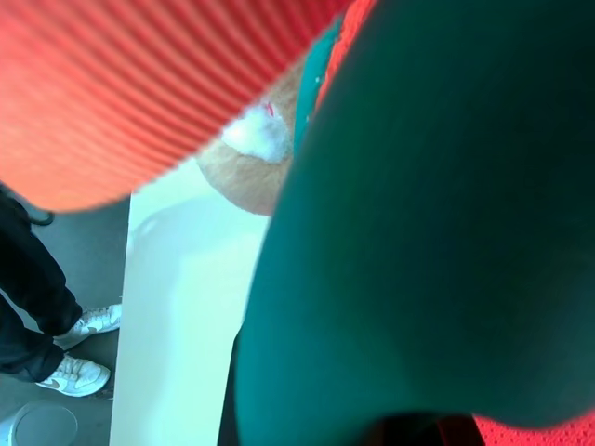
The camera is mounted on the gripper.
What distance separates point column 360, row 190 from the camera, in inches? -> 2.5 in
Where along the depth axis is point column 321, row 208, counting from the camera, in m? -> 0.064 m
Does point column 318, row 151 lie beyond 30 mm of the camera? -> Yes
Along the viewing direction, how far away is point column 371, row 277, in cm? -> 6.5 cm
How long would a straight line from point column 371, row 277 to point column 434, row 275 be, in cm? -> 1.1 cm
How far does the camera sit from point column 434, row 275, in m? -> 0.064 m
